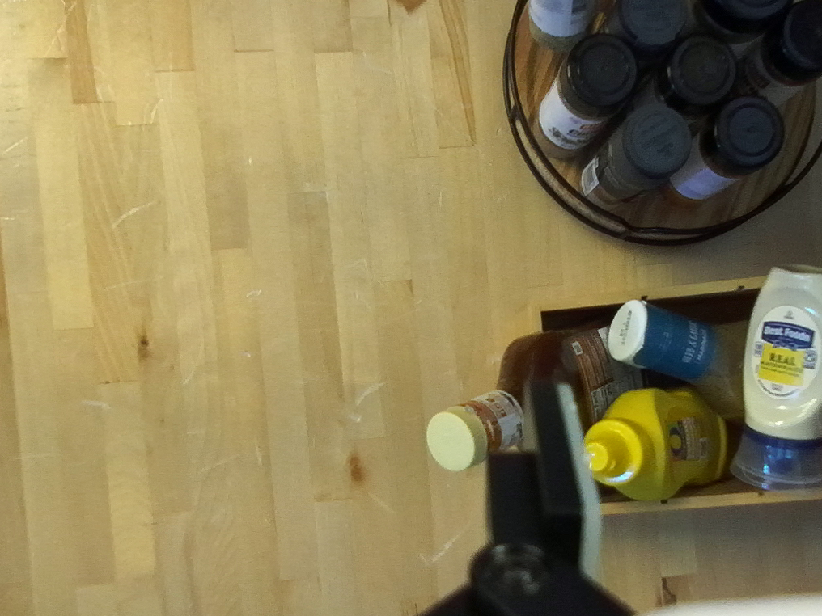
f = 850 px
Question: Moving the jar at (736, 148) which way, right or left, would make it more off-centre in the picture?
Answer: Right

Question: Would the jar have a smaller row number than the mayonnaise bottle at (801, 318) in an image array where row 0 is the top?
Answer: Yes

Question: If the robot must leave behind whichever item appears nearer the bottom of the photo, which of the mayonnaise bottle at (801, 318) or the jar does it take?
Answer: The jar

